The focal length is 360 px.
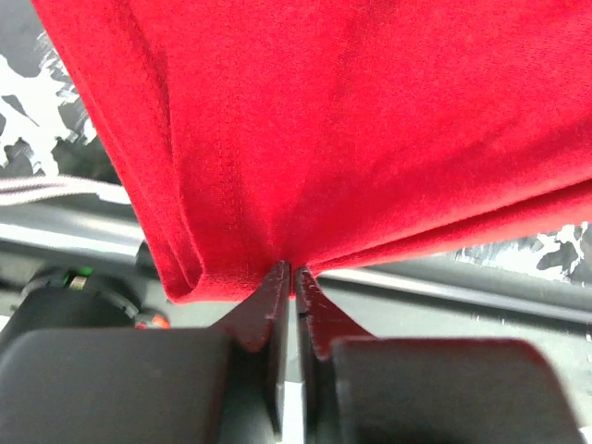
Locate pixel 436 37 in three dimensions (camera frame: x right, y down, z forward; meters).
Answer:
(0.047, -0.063, 0.120)

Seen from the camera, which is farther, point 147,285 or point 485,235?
point 147,285

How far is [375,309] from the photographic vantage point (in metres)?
0.227

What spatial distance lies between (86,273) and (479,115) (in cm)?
20.7

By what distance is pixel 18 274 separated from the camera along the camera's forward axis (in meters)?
0.216

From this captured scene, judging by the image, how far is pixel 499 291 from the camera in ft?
0.702

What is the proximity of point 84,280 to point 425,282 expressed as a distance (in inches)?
7.57

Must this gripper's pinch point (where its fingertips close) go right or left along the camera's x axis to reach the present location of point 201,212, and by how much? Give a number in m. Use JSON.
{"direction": "left", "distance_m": 0.038}

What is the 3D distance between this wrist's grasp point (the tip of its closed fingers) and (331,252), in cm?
1.9

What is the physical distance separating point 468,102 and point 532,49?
0.081 feet

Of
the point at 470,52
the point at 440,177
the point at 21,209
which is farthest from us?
the point at 21,209

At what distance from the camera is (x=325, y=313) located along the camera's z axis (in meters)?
0.091

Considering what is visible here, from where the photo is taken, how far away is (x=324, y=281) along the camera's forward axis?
0.704ft

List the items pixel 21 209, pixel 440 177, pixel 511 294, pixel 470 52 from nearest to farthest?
1. pixel 470 52
2. pixel 440 177
3. pixel 21 209
4. pixel 511 294

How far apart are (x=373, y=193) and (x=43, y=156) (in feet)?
0.493

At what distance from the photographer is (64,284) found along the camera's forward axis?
0.620 feet

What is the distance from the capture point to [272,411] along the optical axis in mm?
61

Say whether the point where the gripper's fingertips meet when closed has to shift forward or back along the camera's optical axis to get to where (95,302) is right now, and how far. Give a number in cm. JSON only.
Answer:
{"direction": "forward", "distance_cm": 4.2}

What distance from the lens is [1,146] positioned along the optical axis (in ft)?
0.528

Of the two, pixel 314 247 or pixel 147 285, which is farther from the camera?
pixel 147 285

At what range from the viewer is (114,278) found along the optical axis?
0.667ft

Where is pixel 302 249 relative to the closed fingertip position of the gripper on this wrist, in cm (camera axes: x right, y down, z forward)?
(0.4, -0.9, 0.9)

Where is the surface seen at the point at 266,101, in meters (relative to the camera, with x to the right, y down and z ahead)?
(-0.011, -0.046, 0.134)

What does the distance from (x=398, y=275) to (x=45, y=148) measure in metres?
0.190

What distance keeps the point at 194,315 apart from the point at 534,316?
0.219 m

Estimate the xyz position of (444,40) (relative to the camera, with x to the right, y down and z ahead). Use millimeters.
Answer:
(50, -62, 120)
